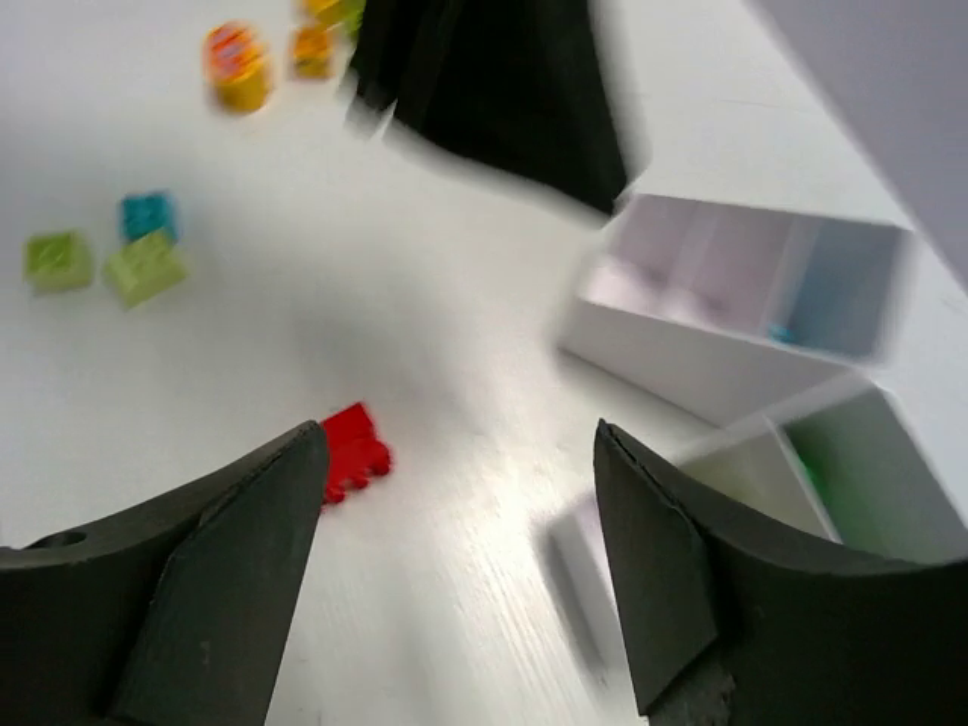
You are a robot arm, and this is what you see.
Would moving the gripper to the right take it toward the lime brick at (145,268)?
no
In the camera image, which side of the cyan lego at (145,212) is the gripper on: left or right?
right
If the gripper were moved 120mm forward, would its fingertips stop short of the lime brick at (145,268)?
yes
